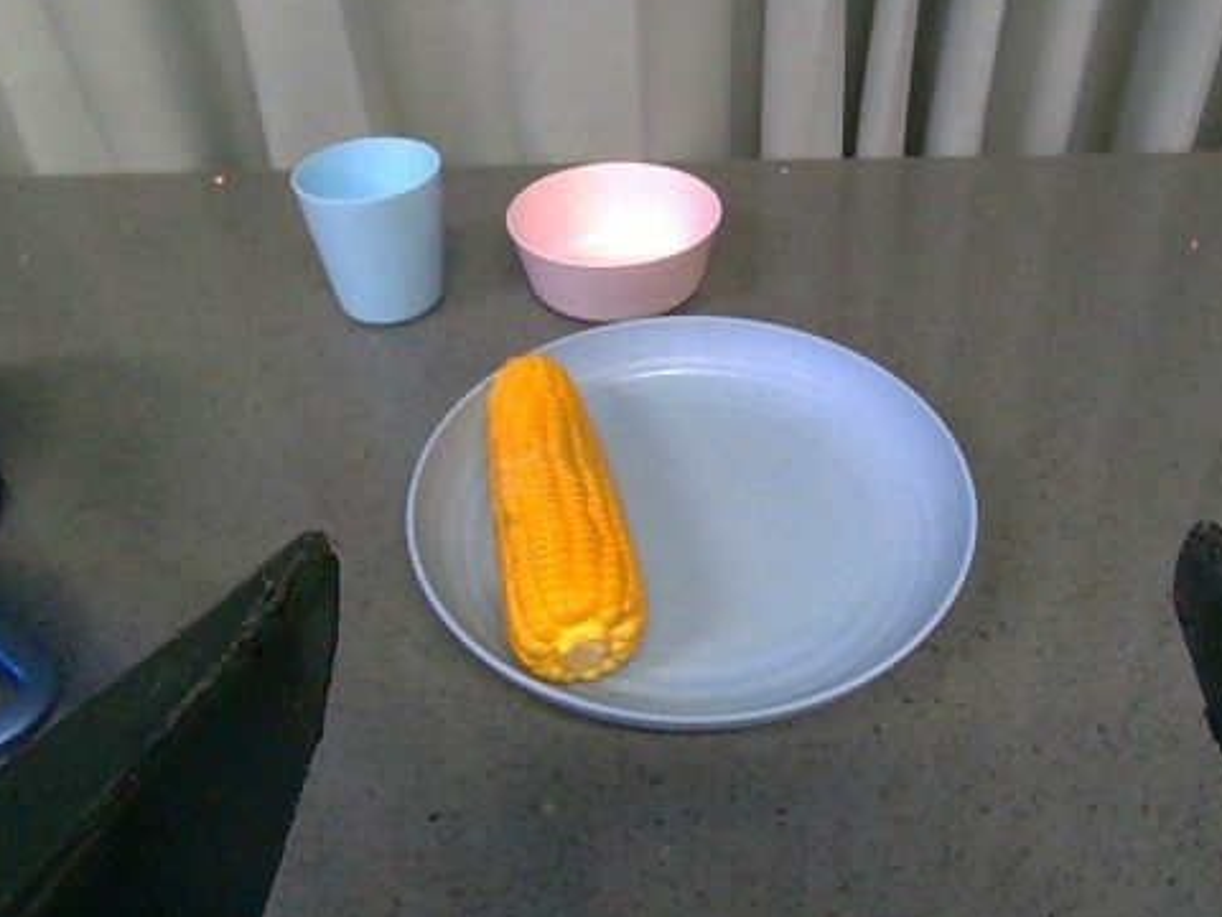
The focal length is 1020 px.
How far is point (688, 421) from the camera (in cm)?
46.5
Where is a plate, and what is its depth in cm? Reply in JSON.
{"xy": [798, 487], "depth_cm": 42.8}
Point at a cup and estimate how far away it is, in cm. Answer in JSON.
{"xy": [360, 215], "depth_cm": 49.6}
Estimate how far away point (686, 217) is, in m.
0.58
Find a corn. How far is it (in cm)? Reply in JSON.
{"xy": [571, 571], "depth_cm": 33.9}
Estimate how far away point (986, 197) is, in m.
0.66
